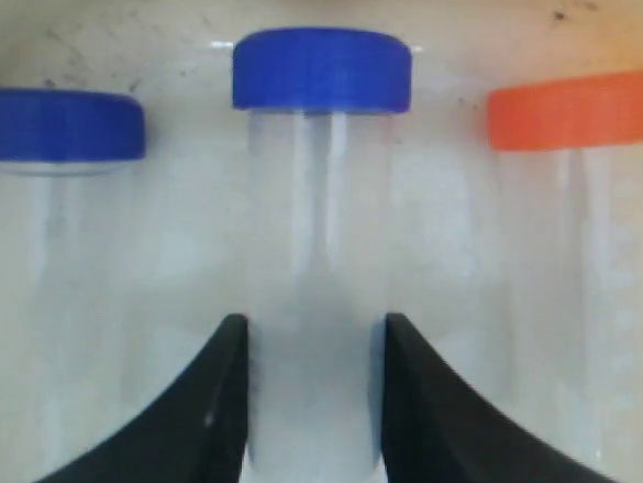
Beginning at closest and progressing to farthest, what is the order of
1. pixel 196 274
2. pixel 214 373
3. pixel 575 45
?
pixel 214 373 < pixel 575 45 < pixel 196 274

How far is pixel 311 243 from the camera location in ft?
0.314

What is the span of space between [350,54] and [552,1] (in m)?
0.049

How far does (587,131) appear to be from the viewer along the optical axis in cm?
10.4

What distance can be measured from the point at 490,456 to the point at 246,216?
81 millimetres

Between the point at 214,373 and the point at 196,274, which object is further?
the point at 196,274

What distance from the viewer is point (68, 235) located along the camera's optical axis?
13.0cm

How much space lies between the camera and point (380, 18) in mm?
114

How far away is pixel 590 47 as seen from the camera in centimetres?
11.3

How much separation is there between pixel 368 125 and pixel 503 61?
4.6cm

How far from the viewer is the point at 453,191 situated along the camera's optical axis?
0.130 metres

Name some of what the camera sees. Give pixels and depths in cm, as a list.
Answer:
- blue-capped tube (320,189): 9.4 cm
- orange-capped tube (580,114): 10.3 cm

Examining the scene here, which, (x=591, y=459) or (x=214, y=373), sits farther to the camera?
(x=591, y=459)

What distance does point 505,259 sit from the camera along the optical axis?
0.133 meters

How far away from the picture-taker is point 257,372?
101 mm

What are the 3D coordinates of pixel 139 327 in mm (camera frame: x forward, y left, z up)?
(138, 46, -21)

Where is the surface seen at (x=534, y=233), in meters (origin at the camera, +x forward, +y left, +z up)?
(0.131, -0.051, 0.002)

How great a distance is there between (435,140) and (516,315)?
0.048 meters
